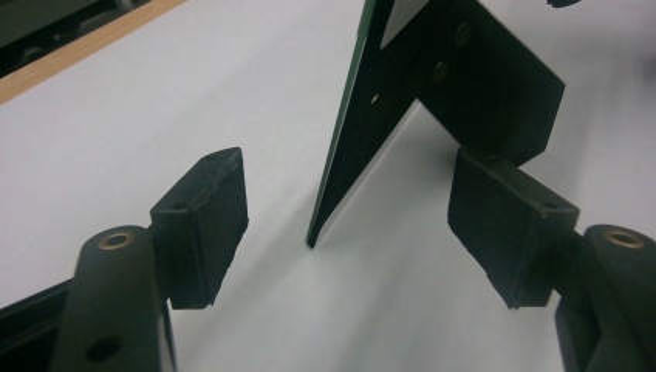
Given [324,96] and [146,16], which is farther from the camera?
[146,16]

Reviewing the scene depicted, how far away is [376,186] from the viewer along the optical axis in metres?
0.210

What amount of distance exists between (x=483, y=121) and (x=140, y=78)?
0.949 ft

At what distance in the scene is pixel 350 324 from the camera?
0.160 m

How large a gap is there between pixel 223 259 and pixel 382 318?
0.100 metres

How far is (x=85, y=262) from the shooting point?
66mm

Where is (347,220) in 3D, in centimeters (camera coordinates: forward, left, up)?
(19.6, -1.1, -2.0)

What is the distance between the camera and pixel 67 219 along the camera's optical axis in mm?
208

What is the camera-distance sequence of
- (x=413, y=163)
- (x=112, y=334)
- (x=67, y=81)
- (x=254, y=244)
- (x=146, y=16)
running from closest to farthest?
(x=112, y=334), (x=254, y=244), (x=413, y=163), (x=67, y=81), (x=146, y=16)

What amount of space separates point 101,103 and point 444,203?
0.938 ft

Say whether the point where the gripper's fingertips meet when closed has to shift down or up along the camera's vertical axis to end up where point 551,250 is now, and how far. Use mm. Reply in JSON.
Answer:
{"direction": "down", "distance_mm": 19}

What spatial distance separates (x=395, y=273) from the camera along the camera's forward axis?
174mm

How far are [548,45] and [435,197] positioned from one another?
0.209m

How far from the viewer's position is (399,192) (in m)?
0.206

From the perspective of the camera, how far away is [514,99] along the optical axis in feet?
0.563

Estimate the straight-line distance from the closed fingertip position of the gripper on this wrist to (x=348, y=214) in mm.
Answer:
94

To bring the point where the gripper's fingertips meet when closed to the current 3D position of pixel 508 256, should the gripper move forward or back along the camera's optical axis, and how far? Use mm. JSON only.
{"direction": "back", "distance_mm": 25}

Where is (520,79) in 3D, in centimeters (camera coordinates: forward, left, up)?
(16.8, -9.7, 5.4)

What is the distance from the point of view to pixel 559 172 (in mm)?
208

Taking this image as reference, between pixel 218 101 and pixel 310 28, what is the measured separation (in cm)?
13.4

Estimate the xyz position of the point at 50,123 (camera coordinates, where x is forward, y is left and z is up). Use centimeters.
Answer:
(27.0, 22.5, 5.1)

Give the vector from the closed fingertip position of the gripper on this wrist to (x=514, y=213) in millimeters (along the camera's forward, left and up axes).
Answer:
(-27, -40, -11)

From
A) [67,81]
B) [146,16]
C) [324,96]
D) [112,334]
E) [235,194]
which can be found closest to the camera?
[112,334]

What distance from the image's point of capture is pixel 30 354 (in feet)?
0.205

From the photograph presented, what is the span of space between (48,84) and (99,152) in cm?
12.7

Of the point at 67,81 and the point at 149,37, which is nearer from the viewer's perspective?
the point at 67,81
